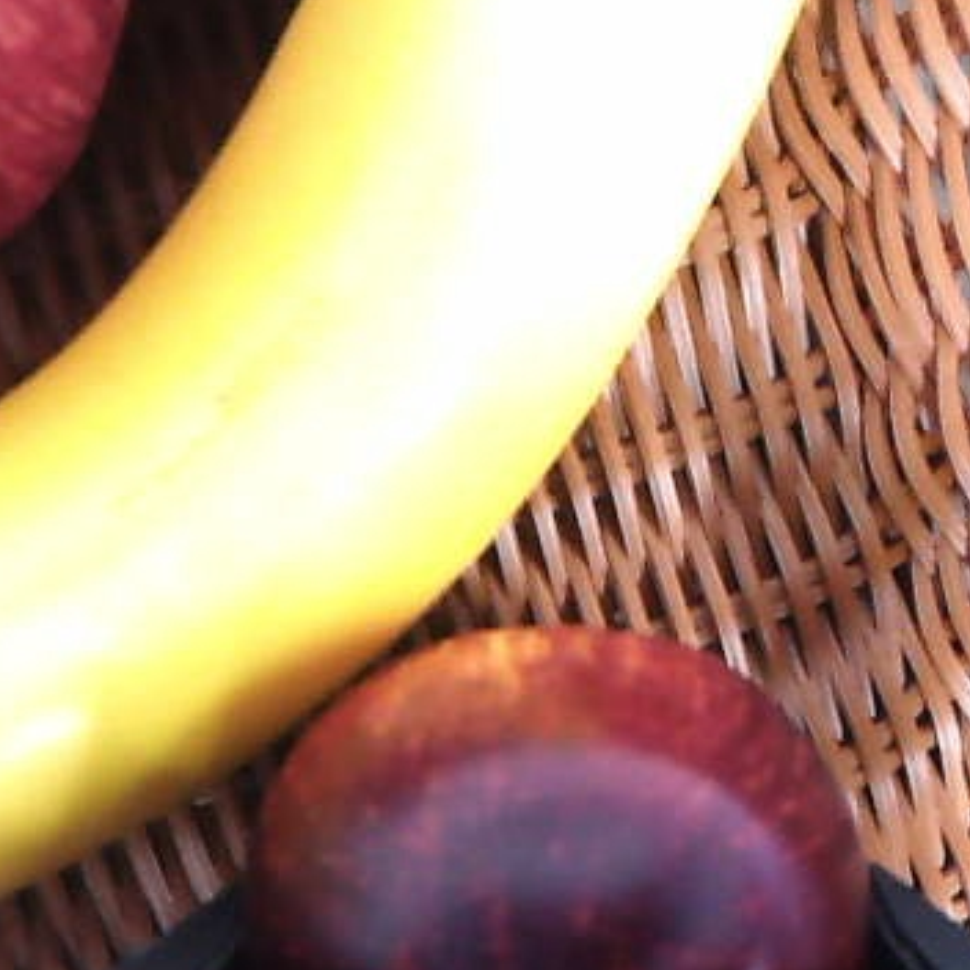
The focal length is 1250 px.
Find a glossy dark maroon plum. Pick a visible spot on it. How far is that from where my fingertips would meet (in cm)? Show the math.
Where the fingertips would meet: pixel (573, 908), depth: about 12.3 cm
Glossy dark maroon plum: pixel (558, 874), depth: about 9.0 cm
Forward = object depth - fingertip depth = 9.0 - 12.3 = -3.3 cm
Right of the fingertips: about -0.1 cm
Down from the fingertips: about -1.0 cm
Total distance = sqrt(forward^2 + right^2 + down^2) = sqrt((-3.3)^2 + (-0.1)^2 + (-1.0)^2) = 3.4 cm
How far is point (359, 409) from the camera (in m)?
0.107
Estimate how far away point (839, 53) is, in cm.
14.6
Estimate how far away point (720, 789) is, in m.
0.095
